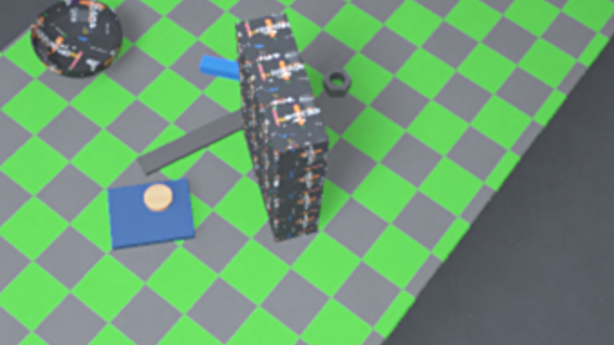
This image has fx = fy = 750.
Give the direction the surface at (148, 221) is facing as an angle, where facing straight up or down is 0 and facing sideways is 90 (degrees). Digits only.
1

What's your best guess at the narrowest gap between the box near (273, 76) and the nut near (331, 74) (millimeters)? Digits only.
71

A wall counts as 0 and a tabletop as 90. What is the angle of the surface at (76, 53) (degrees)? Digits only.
90

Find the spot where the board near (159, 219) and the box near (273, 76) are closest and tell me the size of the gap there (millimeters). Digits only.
78

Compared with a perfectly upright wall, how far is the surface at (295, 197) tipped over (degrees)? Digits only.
0

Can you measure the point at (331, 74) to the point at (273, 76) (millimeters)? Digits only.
252

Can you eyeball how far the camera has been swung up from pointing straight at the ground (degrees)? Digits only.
28

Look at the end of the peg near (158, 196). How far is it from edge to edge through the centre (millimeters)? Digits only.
31

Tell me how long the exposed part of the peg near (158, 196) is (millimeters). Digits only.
7

